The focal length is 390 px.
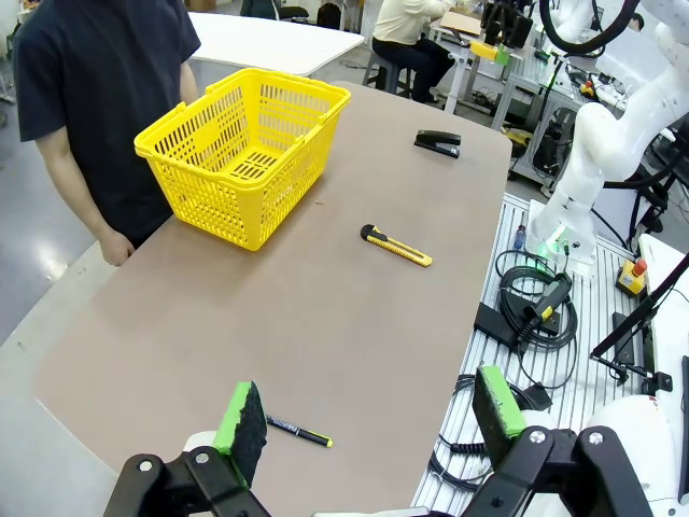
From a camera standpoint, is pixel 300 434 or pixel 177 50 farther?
pixel 177 50

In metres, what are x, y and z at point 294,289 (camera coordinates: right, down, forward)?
(-0.081, 0.045, 0.638)

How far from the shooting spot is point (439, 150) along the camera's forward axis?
3.092 ft

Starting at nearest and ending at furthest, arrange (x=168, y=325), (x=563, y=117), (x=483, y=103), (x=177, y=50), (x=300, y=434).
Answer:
(x=300, y=434) → (x=168, y=325) → (x=177, y=50) → (x=563, y=117) → (x=483, y=103)

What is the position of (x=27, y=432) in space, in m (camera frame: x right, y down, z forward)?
(-1.294, 0.697, 1.093)

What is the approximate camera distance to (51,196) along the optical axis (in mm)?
2024

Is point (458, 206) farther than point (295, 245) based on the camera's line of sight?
Yes

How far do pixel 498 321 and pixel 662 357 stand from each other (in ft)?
1.53

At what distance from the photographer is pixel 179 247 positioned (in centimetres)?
66.6

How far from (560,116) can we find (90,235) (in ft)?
10.62

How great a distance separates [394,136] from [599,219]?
1.79 meters

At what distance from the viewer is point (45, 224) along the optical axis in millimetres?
1874

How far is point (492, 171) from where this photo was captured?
0.93m

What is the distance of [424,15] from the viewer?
2059mm

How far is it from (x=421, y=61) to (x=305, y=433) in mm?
2497

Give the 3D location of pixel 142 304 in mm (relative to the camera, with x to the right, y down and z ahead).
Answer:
(-331, 70, 582)

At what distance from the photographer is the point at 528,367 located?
73.9 centimetres

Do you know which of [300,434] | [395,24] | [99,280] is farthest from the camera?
[395,24]

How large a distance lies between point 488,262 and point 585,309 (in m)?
0.38

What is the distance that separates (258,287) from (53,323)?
4.849 feet

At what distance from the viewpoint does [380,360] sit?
571mm

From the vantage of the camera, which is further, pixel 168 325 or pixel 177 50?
pixel 177 50

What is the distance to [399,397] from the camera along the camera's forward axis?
53.4cm
